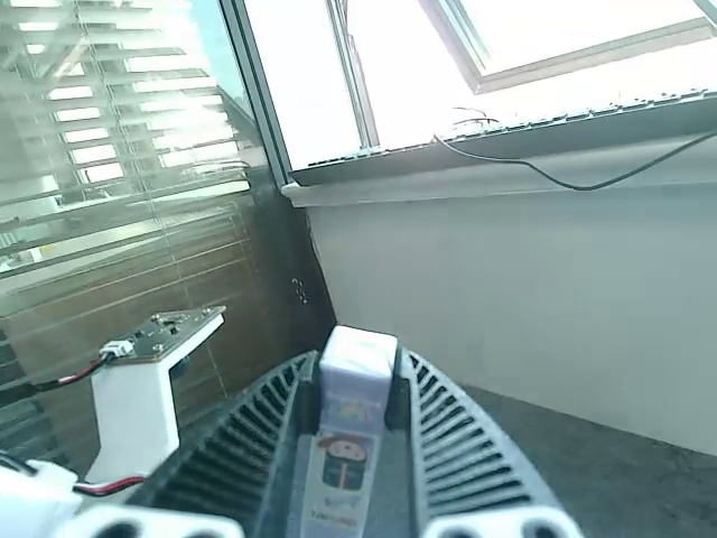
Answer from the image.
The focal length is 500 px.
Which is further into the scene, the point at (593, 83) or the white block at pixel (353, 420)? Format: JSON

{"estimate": "point at (593, 83)"}

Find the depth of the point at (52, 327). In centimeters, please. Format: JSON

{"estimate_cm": 53.2}

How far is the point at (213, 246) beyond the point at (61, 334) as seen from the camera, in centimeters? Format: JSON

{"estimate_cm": 10.6}

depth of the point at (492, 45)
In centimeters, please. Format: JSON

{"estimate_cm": 72.7}

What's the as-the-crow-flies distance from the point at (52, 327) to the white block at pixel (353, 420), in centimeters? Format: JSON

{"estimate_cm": 52.9}

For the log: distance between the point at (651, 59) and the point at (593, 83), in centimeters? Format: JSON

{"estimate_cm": 7.6}

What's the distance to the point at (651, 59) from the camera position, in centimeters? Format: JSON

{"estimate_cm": 57.4}

